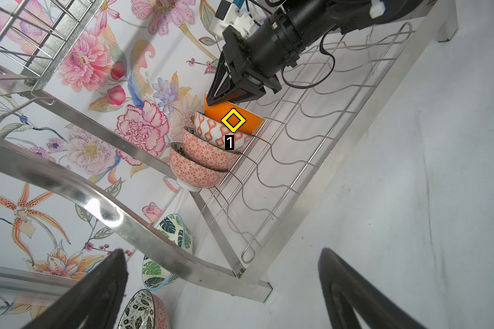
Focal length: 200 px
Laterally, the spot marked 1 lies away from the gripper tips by 0.6 inches right.
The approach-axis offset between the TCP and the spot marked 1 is 9.1 inches.
